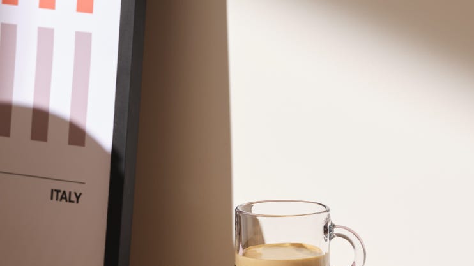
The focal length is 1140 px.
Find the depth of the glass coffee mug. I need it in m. 0.691 m
